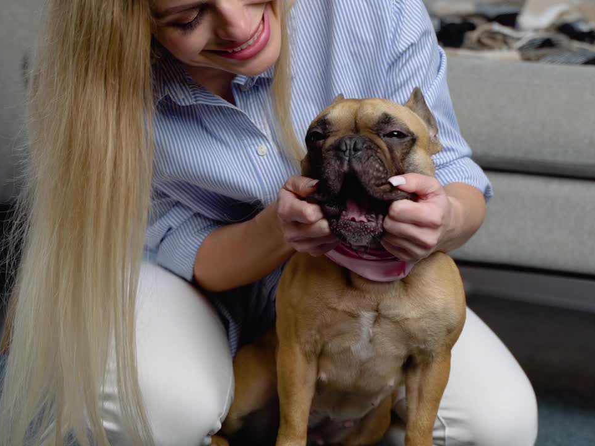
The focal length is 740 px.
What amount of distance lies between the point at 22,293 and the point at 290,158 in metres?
0.46

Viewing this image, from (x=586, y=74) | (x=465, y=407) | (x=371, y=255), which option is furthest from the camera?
(x=586, y=74)

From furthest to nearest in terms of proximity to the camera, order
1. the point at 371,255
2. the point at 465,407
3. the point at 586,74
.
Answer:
the point at 586,74, the point at 465,407, the point at 371,255

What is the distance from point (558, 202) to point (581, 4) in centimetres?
118

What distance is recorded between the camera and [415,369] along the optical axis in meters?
1.03

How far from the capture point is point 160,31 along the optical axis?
106 cm

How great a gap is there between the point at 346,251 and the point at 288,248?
17cm

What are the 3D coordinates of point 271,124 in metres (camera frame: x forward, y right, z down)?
(1.18, -0.04, -0.16)

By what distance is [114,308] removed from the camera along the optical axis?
1097 mm

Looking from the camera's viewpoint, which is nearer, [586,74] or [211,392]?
[211,392]

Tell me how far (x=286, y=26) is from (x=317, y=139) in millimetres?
264

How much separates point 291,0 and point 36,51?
41 cm

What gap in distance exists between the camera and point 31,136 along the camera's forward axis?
1.19m

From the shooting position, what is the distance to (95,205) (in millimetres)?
1090

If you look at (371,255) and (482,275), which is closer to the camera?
(371,255)

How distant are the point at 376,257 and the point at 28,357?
551mm

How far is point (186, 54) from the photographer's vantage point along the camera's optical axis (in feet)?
3.45

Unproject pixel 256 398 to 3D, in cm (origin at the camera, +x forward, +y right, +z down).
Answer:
(119, -6, 28)

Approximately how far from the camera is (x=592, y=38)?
2147 mm

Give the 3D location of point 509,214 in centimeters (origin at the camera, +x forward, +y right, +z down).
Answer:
(165, 48, -2)

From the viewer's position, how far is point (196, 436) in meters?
1.11

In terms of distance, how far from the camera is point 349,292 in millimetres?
1006
